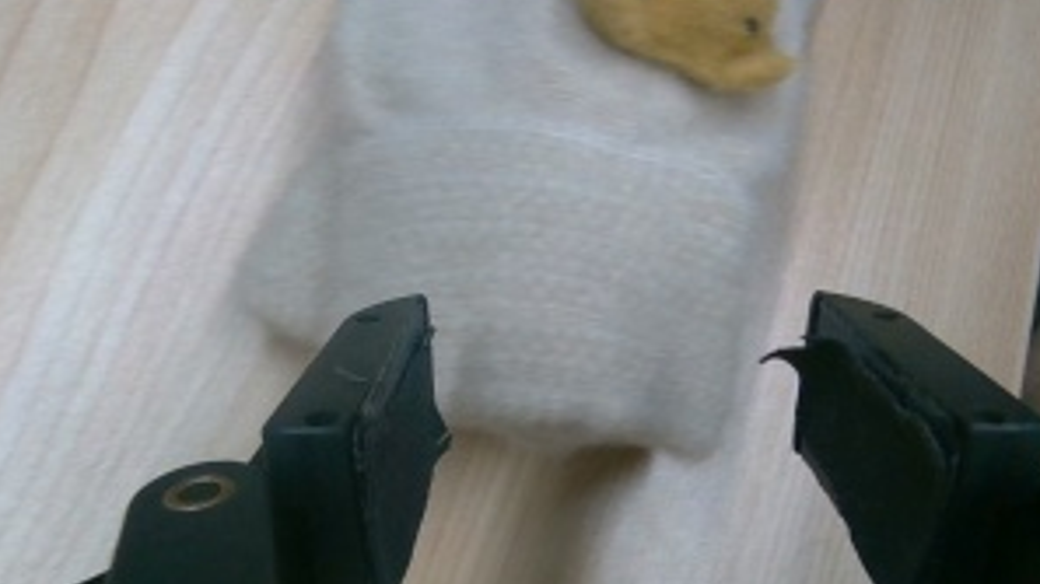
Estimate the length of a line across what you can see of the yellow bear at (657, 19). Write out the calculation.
Physical span ~ 4.4 cm
Endpoints: (586, 19), (772, 19)
Span in pixels = 772 - 586 = 186 px
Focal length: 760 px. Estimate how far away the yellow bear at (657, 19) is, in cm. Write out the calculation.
Distance from the camera = focal length * physical span / span in pixels = 760 * 4.4 / 186 = 18.0 cm
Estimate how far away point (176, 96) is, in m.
0.163
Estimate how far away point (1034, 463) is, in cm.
7.4
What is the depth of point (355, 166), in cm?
14.8
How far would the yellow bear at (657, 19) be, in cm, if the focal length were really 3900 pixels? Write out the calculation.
Distance from the camera = focal length * physical span / span in pixels = 3900 * 4.4 / 186 = 92.3 cm
